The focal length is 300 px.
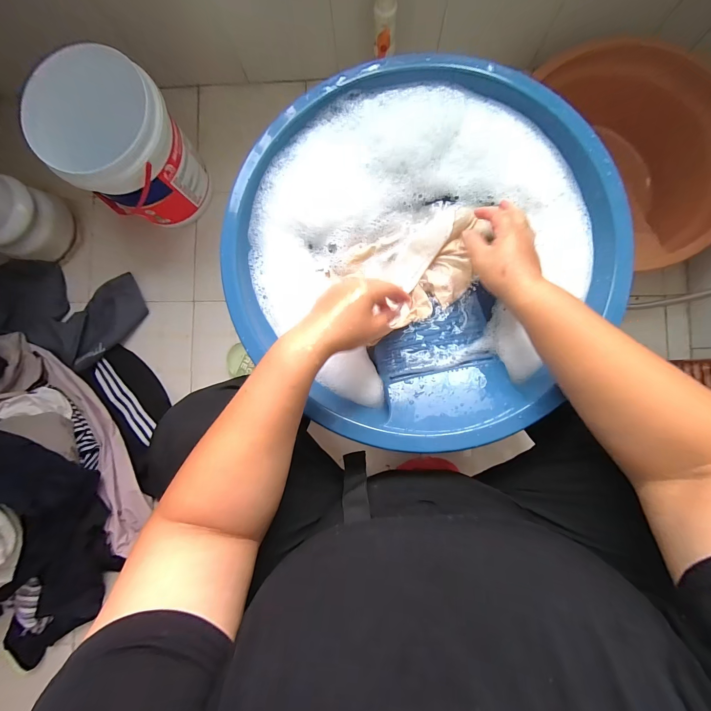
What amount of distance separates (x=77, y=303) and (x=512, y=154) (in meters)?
1.07

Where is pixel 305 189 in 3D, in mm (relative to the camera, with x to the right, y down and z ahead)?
(-67, -224, 410)

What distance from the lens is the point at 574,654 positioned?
15.2 cm

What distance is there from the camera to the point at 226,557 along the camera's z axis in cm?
24.1

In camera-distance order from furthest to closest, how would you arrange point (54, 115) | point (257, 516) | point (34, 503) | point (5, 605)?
1. point (5, 605)
2. point (34, 503)
3. point (54, 115)
4. point (257, 516)

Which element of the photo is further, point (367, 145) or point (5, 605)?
point (5, 605)

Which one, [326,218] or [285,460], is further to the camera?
[326,218]

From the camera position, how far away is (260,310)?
0.41m

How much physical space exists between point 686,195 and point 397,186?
75.9 centimetres

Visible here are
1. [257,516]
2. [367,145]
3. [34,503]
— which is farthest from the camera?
[34,503]

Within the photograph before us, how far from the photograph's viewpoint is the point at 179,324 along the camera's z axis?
0.83 meters

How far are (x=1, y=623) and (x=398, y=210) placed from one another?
147.2 centimetres

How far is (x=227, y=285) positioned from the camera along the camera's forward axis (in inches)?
15.18

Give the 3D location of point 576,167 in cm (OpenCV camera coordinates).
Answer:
(28.0, -23.8, 38.5)

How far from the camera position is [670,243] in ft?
2.16

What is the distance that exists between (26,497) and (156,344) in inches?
16.23

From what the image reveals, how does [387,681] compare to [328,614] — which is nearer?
[387,681]

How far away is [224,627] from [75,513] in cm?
78.2

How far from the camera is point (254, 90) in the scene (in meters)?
0.84

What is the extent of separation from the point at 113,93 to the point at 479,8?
819 millimetres

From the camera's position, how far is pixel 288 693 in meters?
0.16

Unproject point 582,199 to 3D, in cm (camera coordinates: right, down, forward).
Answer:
(29.2, -20.0, 39.0)

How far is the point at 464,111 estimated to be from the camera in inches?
15.65
